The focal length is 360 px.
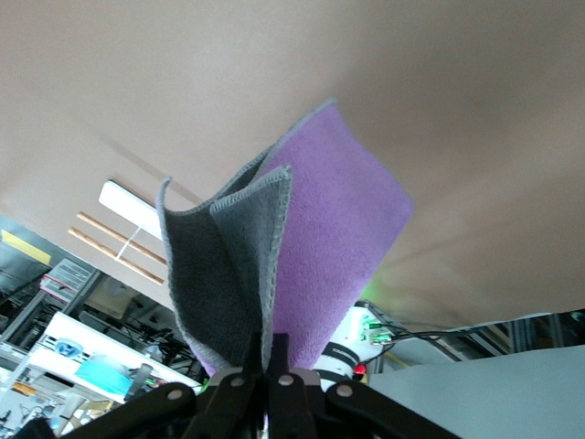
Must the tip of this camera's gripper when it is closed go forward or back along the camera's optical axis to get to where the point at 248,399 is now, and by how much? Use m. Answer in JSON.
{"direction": "back", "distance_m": 0.056}

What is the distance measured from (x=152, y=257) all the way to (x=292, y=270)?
88.1cm

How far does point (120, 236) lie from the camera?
93.9cm

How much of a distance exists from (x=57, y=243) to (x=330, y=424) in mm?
1313

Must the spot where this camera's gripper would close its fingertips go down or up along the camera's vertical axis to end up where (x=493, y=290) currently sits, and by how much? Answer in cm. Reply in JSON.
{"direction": "down", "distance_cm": 8.1}

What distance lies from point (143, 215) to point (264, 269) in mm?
792

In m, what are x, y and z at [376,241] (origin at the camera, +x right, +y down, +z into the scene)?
(0.054, 0.014, 0.237)

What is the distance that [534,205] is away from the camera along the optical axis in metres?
0.54

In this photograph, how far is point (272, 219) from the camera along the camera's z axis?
14.5cm

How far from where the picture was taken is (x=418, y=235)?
2.159 ft

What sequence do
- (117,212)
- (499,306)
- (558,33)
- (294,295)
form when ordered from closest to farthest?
(294,295) → (558,33) → (499,306) → (117,212)

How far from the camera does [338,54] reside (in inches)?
18.02

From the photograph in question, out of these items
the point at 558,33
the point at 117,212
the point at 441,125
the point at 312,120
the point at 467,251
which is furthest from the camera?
the point at 117,212

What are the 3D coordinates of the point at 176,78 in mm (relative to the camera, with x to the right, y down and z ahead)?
(-185, -224, 552)

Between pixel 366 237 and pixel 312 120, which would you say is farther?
pixel 312 120

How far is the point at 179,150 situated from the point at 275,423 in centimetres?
64.5

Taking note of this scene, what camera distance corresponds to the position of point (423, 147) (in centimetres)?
52.2

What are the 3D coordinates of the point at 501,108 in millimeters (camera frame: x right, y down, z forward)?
(265, -144, 450)

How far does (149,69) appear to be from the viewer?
0.56 m

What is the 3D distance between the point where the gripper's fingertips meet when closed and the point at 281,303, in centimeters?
2.2

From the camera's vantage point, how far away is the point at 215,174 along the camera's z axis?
0.69 metres

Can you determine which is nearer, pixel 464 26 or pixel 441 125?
pixel 464 26

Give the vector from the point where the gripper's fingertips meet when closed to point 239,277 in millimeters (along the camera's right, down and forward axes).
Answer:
(-16, -32, 10)

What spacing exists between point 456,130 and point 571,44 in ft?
0.48

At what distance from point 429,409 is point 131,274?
1237 millimetres

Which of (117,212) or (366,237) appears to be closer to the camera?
(366,237)

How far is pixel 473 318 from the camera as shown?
80.2 cm
